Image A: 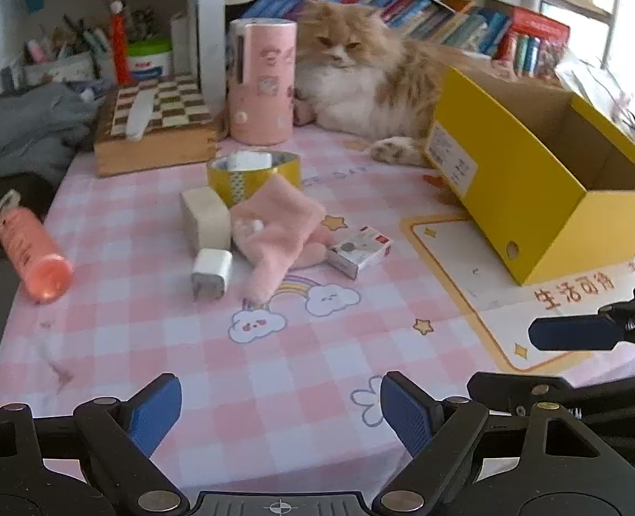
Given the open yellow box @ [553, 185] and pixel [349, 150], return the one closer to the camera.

Should be the open yellow box @ [553, 185].

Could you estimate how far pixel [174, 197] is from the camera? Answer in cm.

Maybe 41.4cm.

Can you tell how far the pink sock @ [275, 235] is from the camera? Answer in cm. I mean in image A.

It's 33.0cm away.

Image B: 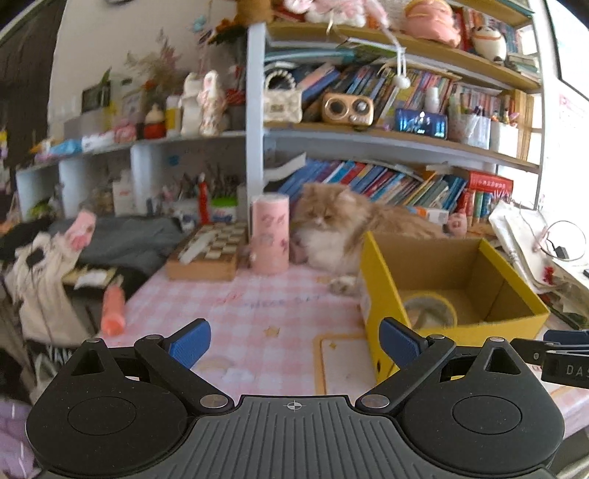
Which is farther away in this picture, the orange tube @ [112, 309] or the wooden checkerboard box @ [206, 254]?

I think the wooden checkerboard box.

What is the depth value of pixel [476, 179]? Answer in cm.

I'd estimate 76.1cm.

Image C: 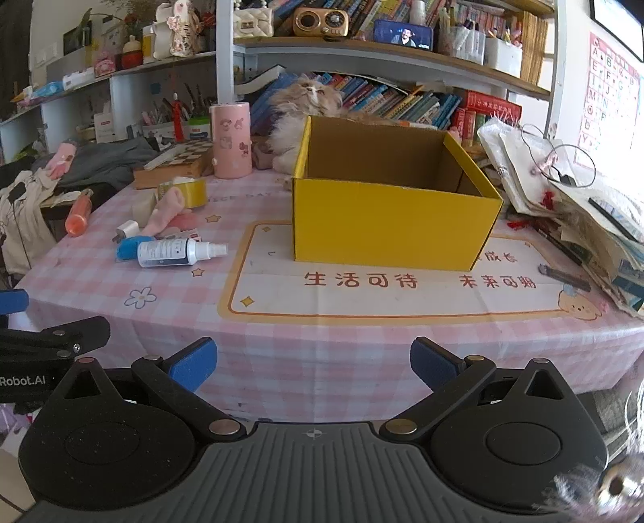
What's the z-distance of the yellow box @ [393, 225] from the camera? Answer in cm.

Maybe 31.7cm.

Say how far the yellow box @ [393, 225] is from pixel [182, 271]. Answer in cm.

Close to 25.5cm.

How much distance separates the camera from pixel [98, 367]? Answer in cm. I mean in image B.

Roughly 7.2cm from the viewpoint.

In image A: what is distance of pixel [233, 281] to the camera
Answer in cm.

About 32.5cm from the camera.

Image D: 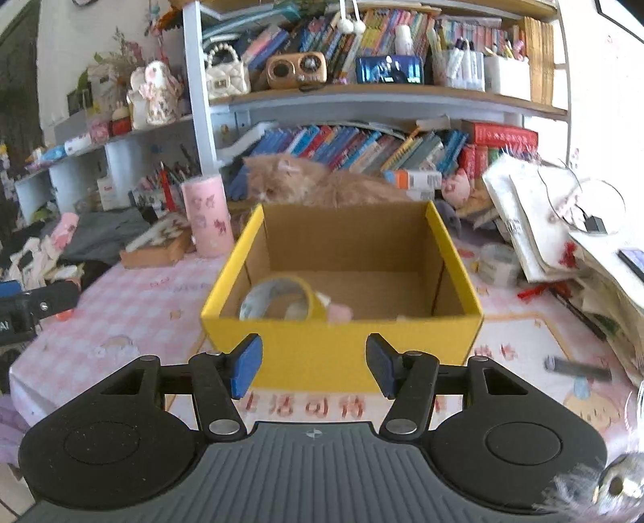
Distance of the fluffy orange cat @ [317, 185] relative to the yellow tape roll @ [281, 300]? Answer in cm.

I get 31.8cm.

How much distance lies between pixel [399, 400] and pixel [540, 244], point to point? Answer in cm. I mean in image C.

I get 41.1cm.

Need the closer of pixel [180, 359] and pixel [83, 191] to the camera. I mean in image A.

Pixel [180, 359] is closest.

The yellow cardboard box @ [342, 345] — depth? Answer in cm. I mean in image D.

Maybe 24.3cm.

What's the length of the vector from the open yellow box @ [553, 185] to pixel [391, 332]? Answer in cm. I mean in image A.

Close to 18.4cm.

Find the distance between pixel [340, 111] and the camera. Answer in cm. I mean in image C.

Around 62.3cm.

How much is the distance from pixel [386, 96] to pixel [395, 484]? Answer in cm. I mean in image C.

roughly 87.4cm

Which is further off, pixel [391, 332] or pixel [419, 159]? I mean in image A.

Pixel [419, 159] is farther.

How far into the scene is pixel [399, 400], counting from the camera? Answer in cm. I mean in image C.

32.7cm from the camera.

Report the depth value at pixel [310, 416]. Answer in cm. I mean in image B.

Estimated at 5.5cm.

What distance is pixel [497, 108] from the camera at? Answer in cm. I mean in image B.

The camera is 64.7cm from pixel [497, 108].

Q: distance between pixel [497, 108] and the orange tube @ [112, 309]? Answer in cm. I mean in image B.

Roughly 117.5cm in a straight line.

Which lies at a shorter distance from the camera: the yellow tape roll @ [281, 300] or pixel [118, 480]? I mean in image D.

That would be pixel [118, 480].

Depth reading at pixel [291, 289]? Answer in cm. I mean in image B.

Roughly 54.1cm.

